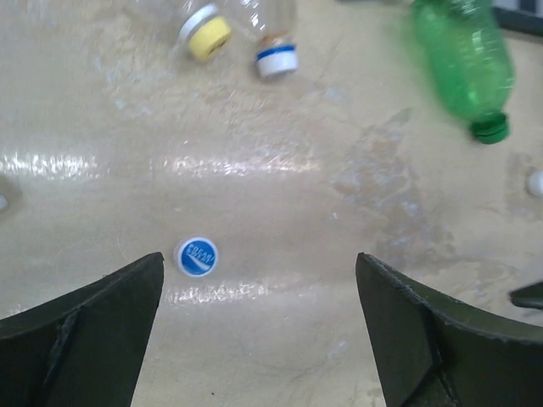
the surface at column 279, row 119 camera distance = 273 millimetres
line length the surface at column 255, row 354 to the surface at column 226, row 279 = 67 millimetres
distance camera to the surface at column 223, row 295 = 257 millimetres
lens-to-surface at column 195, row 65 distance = 249 millimetres
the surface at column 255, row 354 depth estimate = 266 millimetres
